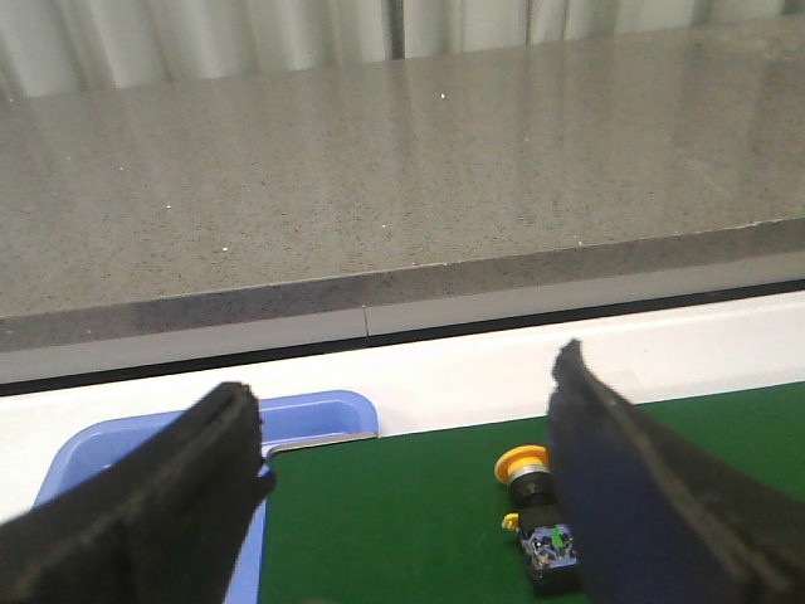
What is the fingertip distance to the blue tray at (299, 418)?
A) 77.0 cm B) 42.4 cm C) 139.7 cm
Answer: B) 42.4 cm
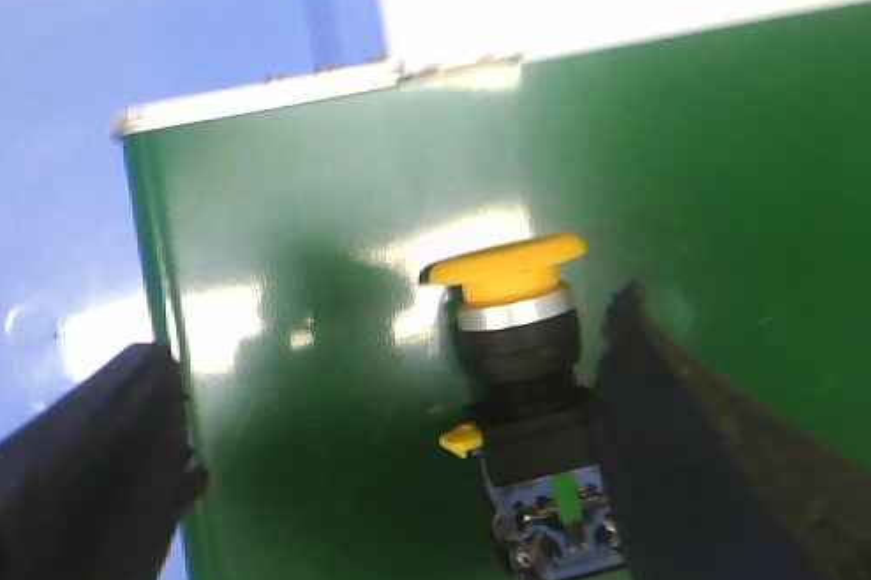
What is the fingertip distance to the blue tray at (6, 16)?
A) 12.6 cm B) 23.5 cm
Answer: B) 23.5 cm
